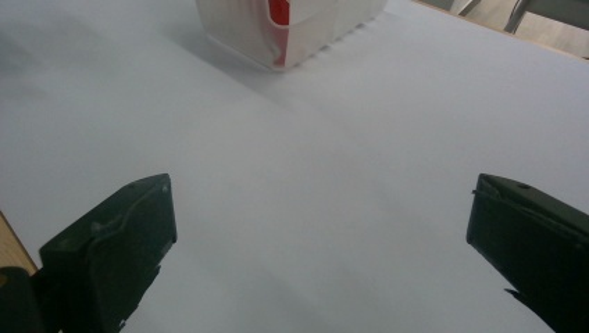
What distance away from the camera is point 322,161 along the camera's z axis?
234mm

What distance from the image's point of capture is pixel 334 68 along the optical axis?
12.23 inches

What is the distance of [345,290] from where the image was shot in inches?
6.99

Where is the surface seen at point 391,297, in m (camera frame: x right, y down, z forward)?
(0.058, 0.077, 0.177)

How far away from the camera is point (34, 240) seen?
0.185m

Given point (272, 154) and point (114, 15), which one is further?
point (114, 15)

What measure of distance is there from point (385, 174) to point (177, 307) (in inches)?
6.53

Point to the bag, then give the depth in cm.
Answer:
(292, 27), 26.0 cm

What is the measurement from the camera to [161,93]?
0.273m

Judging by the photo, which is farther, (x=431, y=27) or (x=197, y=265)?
(x=431, y=27)

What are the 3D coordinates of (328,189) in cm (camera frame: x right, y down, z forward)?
(2.6, 1.6, 21.9)

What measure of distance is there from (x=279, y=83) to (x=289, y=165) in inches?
3.93

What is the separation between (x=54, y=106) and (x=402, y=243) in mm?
301

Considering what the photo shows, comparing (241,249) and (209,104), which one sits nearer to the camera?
(241,249)

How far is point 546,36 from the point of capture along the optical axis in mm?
1659

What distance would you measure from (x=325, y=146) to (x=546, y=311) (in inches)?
7.35

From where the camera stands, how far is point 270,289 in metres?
0.174

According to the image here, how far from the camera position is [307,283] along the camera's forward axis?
0.178 m
